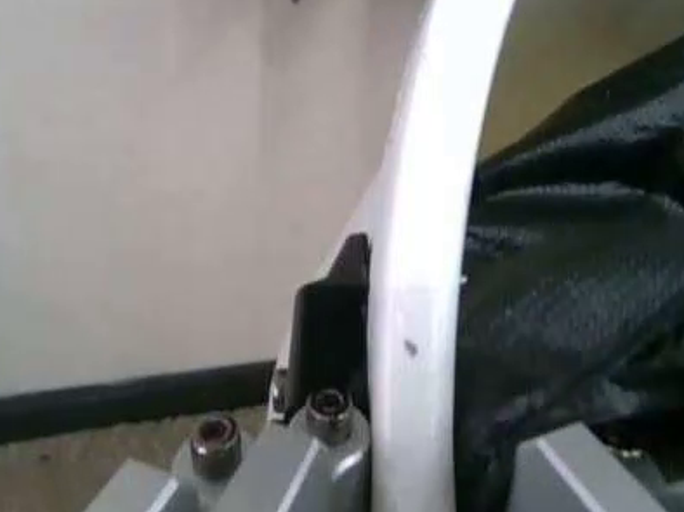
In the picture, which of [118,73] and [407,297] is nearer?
[407,297]

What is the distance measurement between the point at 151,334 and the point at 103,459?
4.50 inches

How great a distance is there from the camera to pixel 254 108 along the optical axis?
387 mm

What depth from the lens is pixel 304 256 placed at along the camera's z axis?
0.493m

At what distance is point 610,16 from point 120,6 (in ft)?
0.849

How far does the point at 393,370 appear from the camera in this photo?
0.289 ft

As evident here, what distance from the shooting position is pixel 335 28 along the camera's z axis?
369mm

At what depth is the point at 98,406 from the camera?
0.526m

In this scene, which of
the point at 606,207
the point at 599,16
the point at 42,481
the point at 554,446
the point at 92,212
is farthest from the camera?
the point at 42,481

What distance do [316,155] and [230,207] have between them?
0.242 feet

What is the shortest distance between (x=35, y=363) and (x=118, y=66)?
0.243 m

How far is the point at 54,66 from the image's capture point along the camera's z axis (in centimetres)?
32.6

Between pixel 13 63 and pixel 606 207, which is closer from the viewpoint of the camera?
pixel 606 207

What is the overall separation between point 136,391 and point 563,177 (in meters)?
0.493

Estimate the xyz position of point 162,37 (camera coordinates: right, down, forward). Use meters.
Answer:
(-0.108, -0.099, 0.336)

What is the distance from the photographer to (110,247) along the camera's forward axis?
0.421m

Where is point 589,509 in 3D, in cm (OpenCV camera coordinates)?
(3.1, 2.4, 7.1)

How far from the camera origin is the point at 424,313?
88 millimetres

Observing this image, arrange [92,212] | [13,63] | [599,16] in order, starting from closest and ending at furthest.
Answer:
1. [599,16]
2. [13,63]
3. [92,212]

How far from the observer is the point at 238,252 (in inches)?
18.37

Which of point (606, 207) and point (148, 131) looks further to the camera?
point (148, 131)

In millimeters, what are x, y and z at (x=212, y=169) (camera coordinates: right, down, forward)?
(-94, -47, 407)
